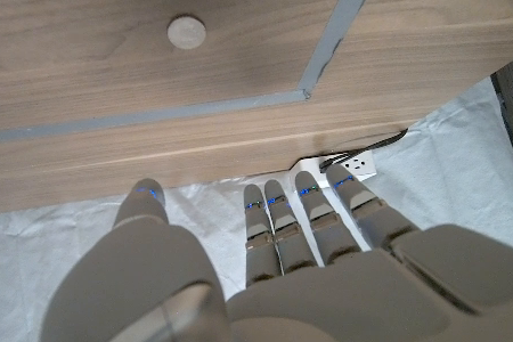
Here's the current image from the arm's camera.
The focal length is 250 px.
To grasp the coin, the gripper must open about 0.02 meters.
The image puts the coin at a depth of 0.16 meters.
